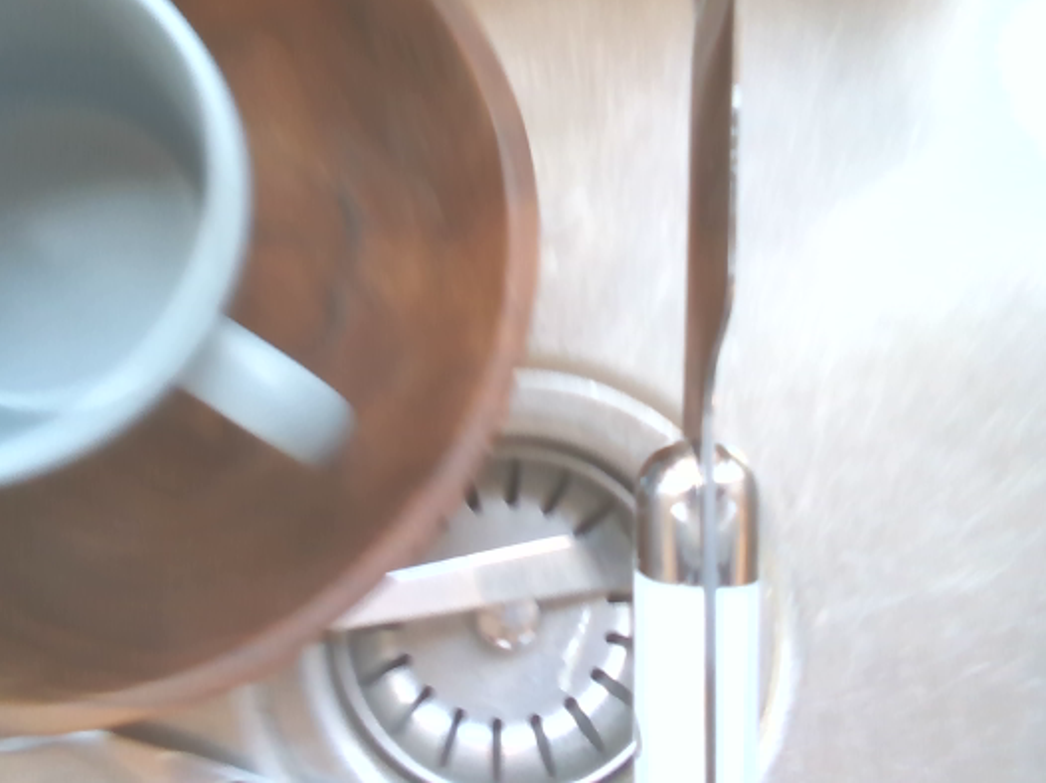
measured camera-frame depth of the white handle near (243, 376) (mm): 189
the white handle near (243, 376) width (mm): 13
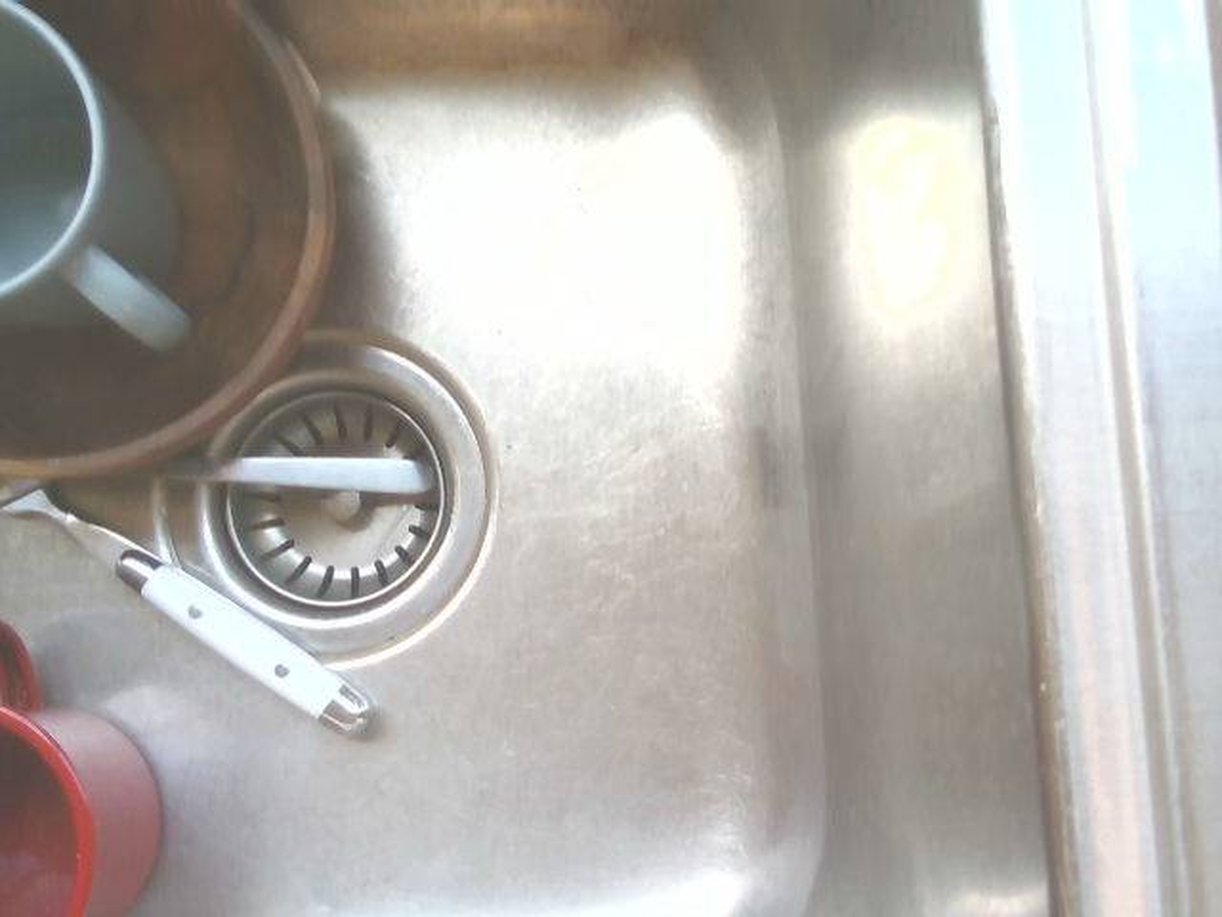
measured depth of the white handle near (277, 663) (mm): 406
